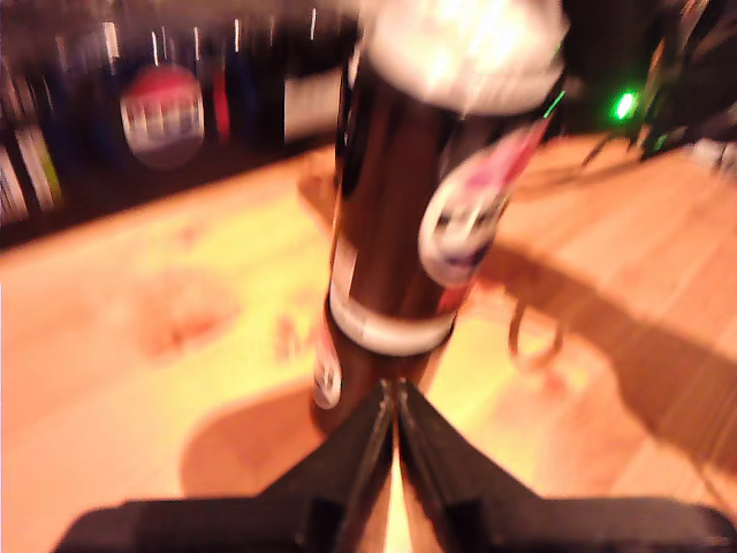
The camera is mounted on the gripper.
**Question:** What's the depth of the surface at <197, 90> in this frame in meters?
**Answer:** approximately 0.377 m

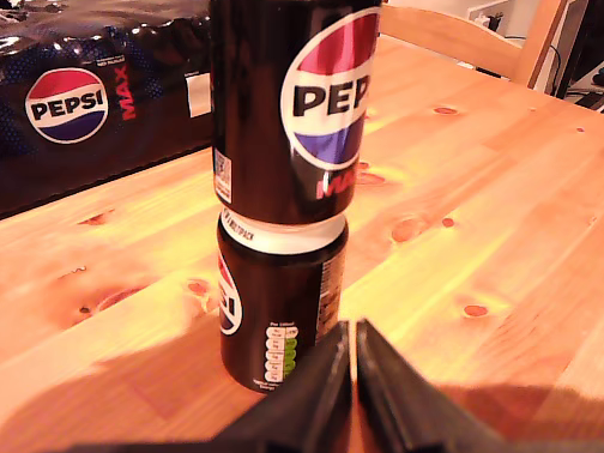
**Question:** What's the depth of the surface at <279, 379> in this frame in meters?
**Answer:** approximately 0.291 m

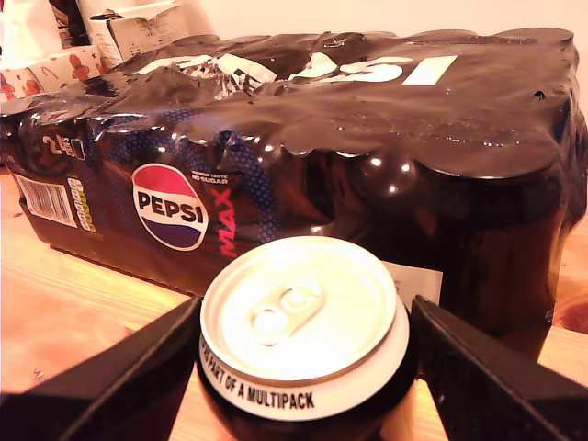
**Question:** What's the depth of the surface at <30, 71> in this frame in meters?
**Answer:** approximately 0.423 m

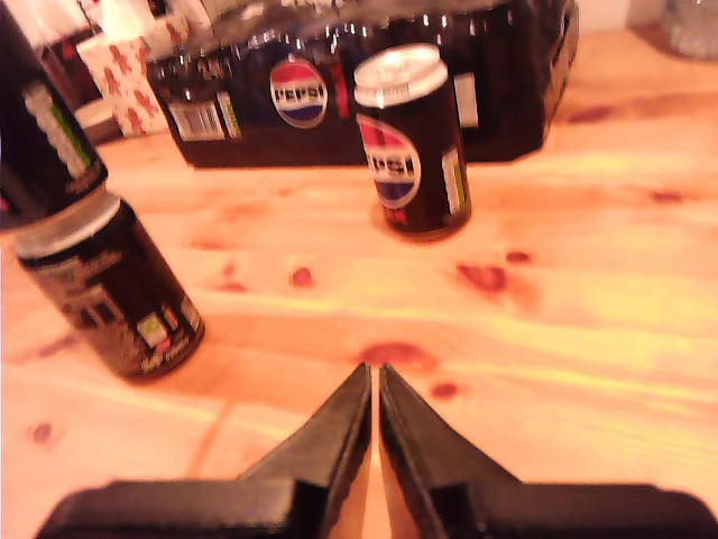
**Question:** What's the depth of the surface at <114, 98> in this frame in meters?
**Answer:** approximately 0.694 m

